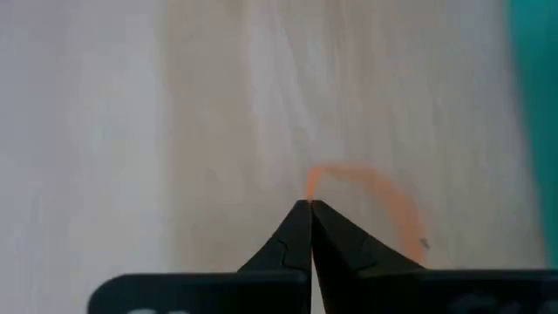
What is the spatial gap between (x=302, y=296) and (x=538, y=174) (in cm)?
15.7

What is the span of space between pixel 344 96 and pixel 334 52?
0.078 ft

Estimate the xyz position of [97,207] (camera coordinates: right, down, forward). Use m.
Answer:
(-0.092, 0.024, 0.140)

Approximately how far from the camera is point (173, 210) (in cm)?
13.9

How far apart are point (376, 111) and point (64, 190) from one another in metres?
0.16

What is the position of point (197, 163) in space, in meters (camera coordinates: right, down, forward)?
(-0.042, 0.002, 0.141)

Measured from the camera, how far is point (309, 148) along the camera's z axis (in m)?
0.14

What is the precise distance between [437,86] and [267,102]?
0.282 feet

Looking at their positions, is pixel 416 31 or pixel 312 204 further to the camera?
pixel 416 31

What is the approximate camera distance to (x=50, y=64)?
0.15 metres

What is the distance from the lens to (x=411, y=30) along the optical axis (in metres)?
0.14

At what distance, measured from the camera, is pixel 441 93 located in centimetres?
14.1

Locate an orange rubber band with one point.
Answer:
[384,196]

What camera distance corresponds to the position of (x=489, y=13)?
144 millimetres

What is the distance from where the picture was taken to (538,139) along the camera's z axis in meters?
0.14

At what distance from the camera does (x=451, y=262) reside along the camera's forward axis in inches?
5.19
